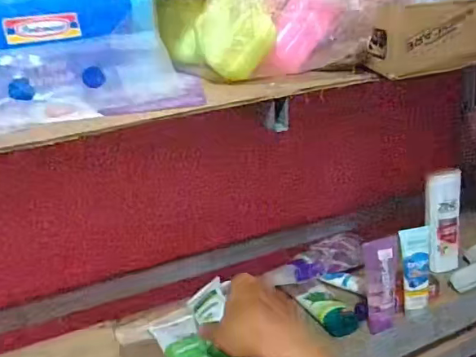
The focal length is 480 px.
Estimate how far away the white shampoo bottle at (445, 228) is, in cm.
77.9
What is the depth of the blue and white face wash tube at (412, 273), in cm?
65.6
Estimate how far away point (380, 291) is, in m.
0.620
